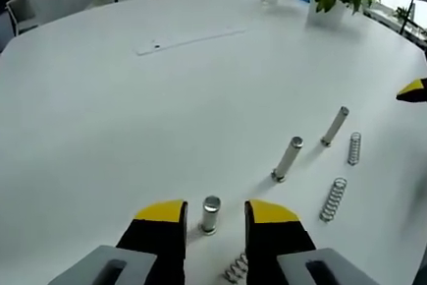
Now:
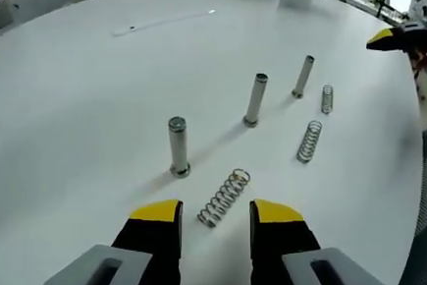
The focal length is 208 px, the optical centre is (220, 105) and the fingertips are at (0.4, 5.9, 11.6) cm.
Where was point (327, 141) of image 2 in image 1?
[350, 197]
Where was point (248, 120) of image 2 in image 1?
[277, 175]
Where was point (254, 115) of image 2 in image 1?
[284, 171]
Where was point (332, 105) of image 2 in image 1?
[358, 155]
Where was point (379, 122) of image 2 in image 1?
[400, 171]
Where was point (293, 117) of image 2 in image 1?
[320, 170]
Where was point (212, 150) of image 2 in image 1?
[239, 206]
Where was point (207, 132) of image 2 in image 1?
[235, 185]
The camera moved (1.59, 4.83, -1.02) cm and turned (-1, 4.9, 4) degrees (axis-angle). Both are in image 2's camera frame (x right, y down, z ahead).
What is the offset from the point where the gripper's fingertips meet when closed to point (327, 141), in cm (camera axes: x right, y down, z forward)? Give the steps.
Match in image 1: (350, 197)
Lens distortion: too large to triangulate
Depth by eye ≈ 20.8 cm
Right of the camera ≈ 11.9 cm
Down from the camera ≈ 3.9 cm
Offset = (right, down, depth) − fingertips = (11.9, 3.9, 20.8) − (0.4, 5.9, 11.6) = (11.5, -2.0, 9.2) cm
Between the fingers? no
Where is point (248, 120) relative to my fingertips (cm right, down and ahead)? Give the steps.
Match in image 1: (277, 175)
Lens distortion: too large to triangulate
Depth by eye ≈ 21.3 cm
Right of the camera = (x − centre x) × depth ÷ focal length = (248 − 220) × 21.3 ÷ 208 = 2.9 cm
Down from the camera = (y − centre y) × depth ÷ focal length = (120 − 105) × 21.3 ÷ 208 = 1.5 cm
Offset = (right, down, depth) − fingertips = (2.9, 1.5, 21.3) − (0.4, 5.9, 11.6) = (2.5, -4.4, 9.7) cm
Between the fingers? no
